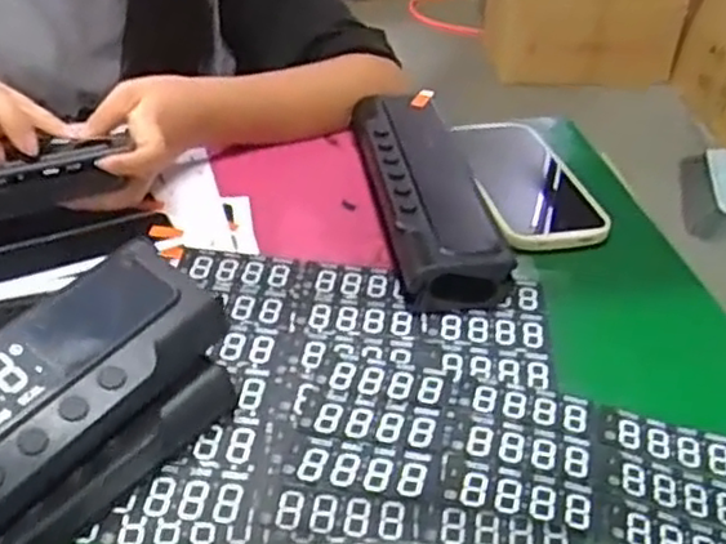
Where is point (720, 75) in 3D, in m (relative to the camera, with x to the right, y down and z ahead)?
(0.988, -0.544, 2.353)

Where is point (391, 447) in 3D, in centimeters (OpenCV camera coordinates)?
(1.5, 9.1, 44.1)

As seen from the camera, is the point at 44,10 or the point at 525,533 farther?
the point at 44,10

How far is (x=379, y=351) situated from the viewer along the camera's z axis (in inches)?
19.88

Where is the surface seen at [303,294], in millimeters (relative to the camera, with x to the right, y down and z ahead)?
(-38, 14, 542)

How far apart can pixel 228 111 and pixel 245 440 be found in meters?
0.291

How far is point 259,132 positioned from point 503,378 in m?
0.303

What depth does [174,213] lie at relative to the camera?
1.962 feet

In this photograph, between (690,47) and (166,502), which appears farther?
(690,47)

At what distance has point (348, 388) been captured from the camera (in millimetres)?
478

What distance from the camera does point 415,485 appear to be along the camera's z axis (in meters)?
0.418

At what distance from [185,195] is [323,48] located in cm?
20.9

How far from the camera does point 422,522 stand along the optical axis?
16.58 inches

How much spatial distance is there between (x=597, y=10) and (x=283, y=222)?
2013 mm

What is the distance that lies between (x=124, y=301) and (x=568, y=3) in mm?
2219

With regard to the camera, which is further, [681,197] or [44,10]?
[681,197]

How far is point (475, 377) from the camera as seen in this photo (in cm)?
49.0

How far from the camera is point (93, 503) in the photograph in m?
0.396

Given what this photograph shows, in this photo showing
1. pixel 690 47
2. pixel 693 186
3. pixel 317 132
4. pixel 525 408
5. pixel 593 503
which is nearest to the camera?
pixel 593 503

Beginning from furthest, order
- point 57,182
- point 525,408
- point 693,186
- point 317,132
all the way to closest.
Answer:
point 693,186 → point 317,132 → point 57,182 → point 525,408

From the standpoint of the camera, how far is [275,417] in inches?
18.14

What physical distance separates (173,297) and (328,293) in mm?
139

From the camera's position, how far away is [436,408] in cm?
46.6
